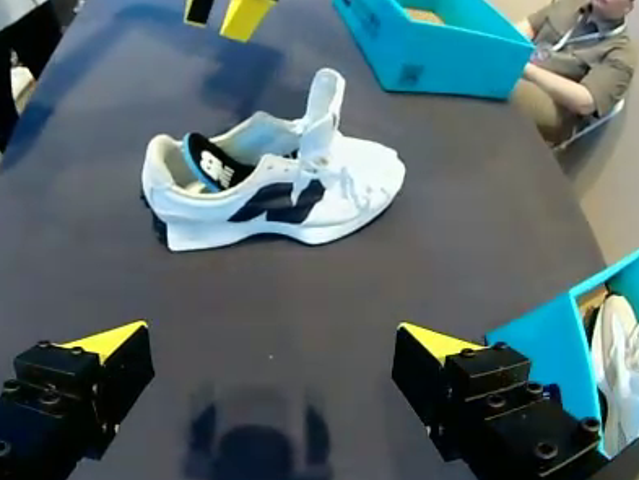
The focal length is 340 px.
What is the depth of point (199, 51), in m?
0.576
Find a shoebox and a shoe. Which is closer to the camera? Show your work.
Shoebox: pixel (430, 33), depth ~ 43.7 cm
Shoe: pixel (295, 179), depth ~ 32.0 cm
Depths: 32.0 < 43.7
Closer to the camera: shoe
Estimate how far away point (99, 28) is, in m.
0.636
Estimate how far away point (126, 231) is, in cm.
37.4
